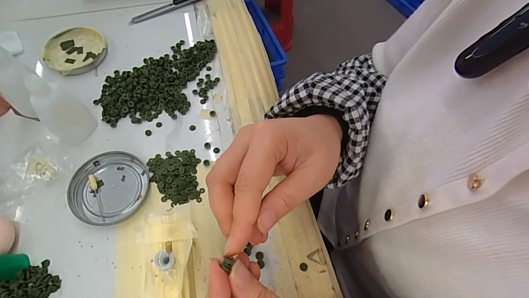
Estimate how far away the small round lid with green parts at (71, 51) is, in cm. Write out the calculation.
Opposite edges: (42, 51), (107, 51)
Real span ≈ 8.8 cm
Apparent span = 107 − 42 = 65 px
Focal length ≈ 270 px
Depth = focal length × real span ÷ apparent span = 270 × 8.8 ÷ 65 = 36.6 cm
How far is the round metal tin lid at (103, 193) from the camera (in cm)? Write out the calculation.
Opposite edges: (67, 188), (149, 188)
Real span ≈ 8.5 cm
Apparent span = 149 − 67 = 82 px
Depth = focal length × real span ÷ apparent span = 270 × 8.5 ÷ 82 = 28.0 cm
